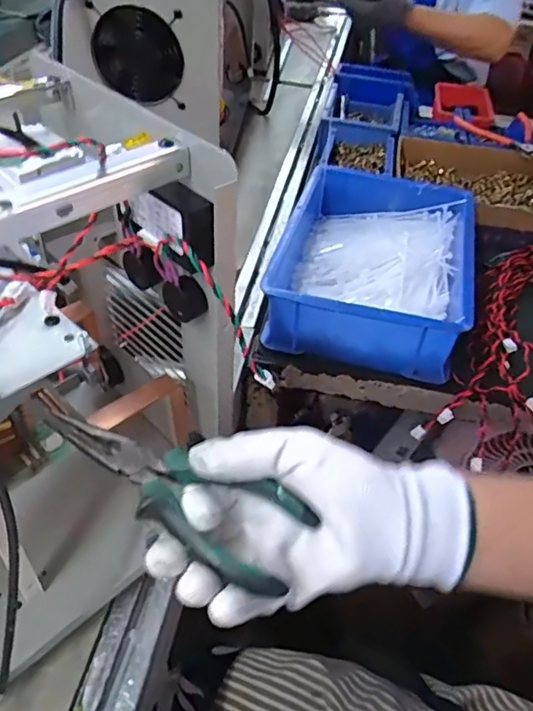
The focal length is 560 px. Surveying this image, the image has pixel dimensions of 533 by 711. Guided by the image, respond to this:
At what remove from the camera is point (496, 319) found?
0.625 m

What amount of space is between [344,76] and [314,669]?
3.065 feet

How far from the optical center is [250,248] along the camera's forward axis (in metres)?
0.766

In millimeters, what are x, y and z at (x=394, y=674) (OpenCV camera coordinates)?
(125, 313, 547)

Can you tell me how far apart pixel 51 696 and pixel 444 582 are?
10.76 inches

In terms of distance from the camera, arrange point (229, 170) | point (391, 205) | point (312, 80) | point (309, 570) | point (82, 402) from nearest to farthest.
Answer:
1. point (229, 170)
2. point (309, 570)
3. point (82, 402)
4. point (391, 205)
5. point (312, 80)

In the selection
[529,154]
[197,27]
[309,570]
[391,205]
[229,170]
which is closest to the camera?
[229,170]

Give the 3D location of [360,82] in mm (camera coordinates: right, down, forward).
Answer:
(165, -482, 985)

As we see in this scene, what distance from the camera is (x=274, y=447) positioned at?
0.958ft

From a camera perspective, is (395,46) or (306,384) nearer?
(306,384)

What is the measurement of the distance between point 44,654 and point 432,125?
0.991 meters

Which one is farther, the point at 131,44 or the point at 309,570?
the point at 131,44

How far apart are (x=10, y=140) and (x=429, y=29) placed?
3.562 feet

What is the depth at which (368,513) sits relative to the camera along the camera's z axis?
0.292 metres

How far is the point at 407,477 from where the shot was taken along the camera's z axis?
31.3 centimetres

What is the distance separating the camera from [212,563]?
27.9 cm

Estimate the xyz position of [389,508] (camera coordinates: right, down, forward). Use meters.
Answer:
(0.066, 0.082, 0.300)

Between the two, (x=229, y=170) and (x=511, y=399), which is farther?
(x=511, y=399)

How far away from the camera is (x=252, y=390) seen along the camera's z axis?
2.069 ft

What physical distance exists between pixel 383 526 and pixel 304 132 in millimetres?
940

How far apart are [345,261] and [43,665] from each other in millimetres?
492

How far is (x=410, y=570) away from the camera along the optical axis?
30.8cm

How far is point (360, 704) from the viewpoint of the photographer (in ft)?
1.671
